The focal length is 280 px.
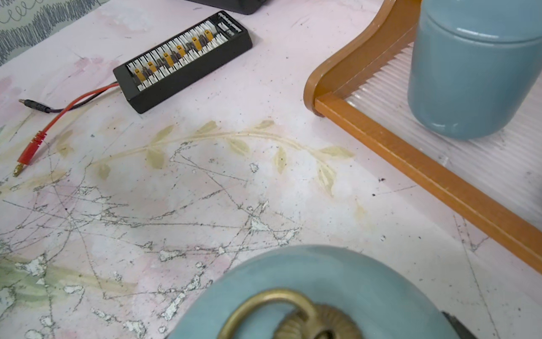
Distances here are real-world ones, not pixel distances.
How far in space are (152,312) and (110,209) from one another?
0.325 feet

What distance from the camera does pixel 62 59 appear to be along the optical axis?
0.428 metres

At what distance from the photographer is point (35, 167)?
0.314 meters

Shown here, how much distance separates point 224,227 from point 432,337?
0.173 meters

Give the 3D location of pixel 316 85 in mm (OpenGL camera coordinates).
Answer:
(37, 62, -222)

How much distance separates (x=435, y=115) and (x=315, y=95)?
0.091 metres

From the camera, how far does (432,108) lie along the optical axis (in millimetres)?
177

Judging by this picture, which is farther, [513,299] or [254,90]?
[254,90]

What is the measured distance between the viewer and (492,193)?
0.552 ft

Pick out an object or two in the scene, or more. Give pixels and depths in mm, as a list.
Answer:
- charging board [183,58]: 325 mm

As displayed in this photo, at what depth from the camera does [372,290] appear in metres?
0.069

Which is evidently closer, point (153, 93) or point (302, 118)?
point (302, 118)

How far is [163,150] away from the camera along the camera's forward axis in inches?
11.07

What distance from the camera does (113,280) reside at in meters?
0.220

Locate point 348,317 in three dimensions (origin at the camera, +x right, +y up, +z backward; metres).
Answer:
(0.018, -0.032, -0.063)

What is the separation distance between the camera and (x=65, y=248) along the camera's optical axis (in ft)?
0.818

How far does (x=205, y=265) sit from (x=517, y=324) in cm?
19.3

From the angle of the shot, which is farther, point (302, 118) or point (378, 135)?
point (302, 118)
